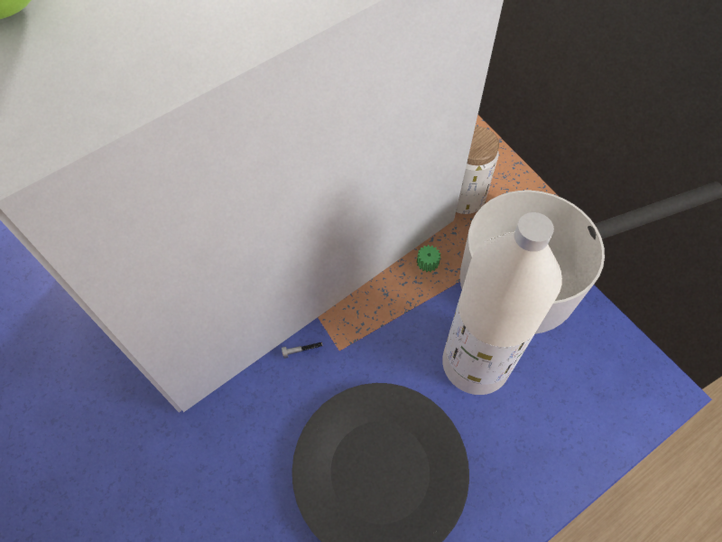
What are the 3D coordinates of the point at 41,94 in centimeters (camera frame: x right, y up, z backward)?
(-22.1, 12.2, -40.8)

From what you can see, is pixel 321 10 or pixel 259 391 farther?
pixel 259 391

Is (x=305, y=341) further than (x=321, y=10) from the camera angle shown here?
Yes

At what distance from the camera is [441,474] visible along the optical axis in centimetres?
68.9

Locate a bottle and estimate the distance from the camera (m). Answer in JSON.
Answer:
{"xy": [502, 305], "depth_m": 0.545}

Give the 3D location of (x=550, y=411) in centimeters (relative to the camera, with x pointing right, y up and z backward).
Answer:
(23.7, -17.5, -73.5)

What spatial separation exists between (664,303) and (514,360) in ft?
2.108

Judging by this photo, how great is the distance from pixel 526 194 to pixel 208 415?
1.651ft

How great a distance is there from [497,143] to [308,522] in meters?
0.528

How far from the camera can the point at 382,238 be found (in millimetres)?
761

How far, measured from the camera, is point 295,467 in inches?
26.94

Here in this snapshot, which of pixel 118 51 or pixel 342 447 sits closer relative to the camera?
pixel 118 51

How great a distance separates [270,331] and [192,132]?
1.176 ft

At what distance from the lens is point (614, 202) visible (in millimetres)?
1125

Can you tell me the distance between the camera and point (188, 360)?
654 millimetres

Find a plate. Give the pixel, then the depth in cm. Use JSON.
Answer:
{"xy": [380, 468], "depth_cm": 69.8}

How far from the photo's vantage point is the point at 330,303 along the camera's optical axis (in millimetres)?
799

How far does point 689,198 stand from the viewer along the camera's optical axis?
0.752m

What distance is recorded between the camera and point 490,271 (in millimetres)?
542
